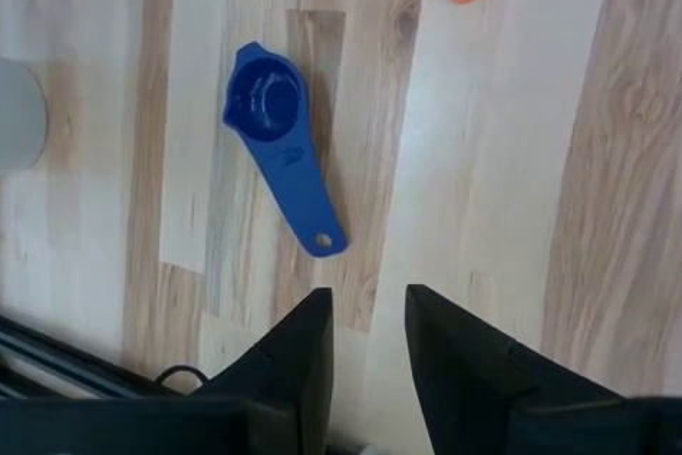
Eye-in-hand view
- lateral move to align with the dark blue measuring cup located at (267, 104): Left by 46 millimeters.
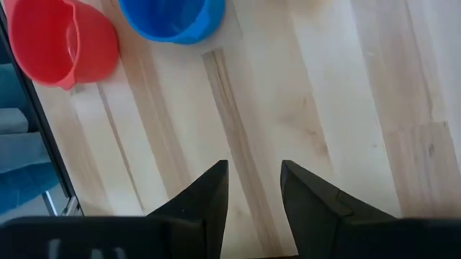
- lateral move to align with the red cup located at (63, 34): Left by 189 millimeters.
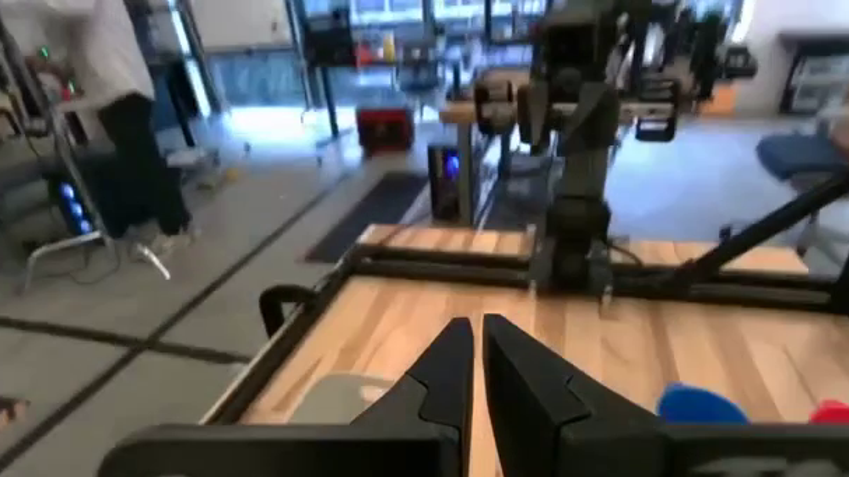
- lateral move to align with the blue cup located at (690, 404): Right by 247 millimeters.
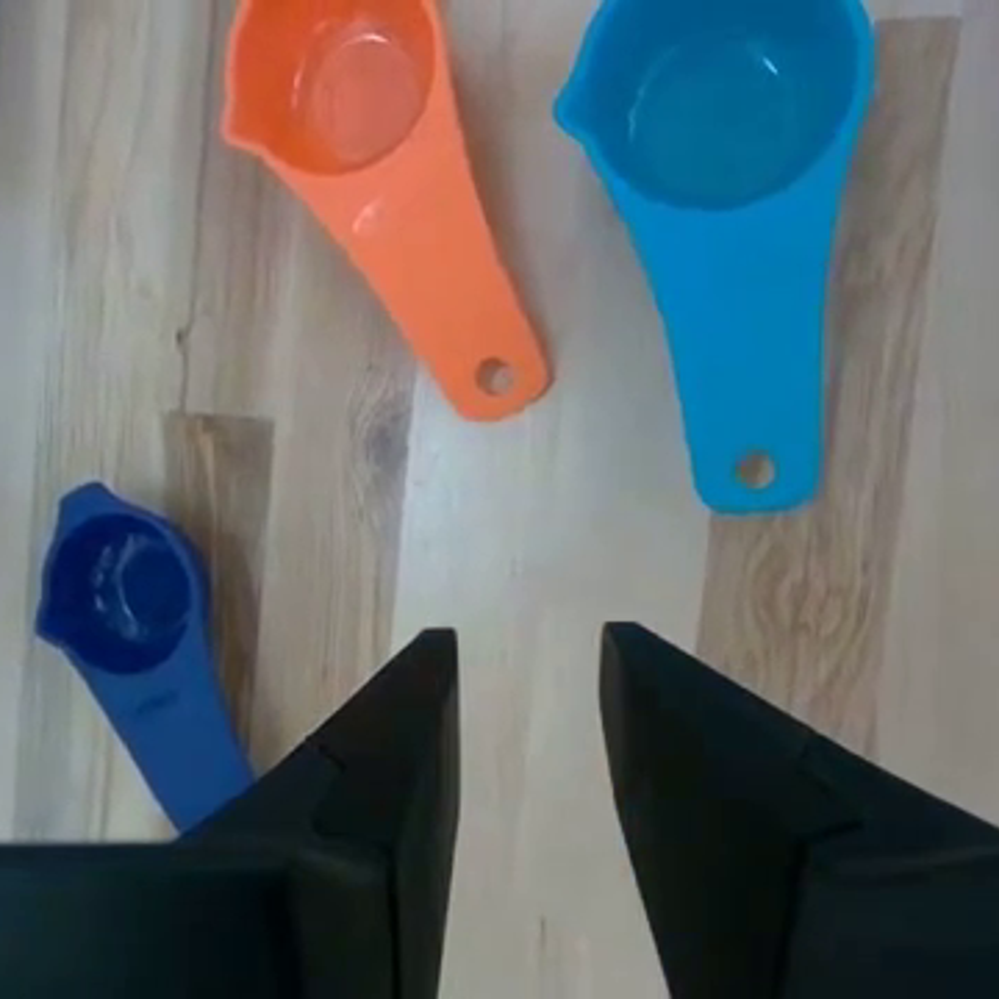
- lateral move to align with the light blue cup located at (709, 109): Right by 59 millimeters.
